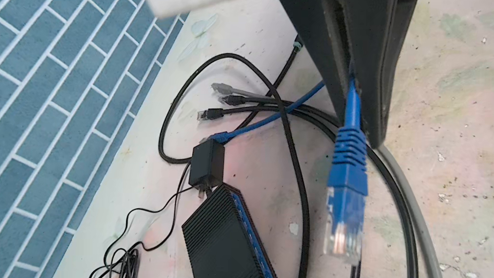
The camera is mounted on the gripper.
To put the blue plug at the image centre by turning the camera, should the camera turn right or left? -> Right
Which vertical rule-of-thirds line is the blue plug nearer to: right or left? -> Right
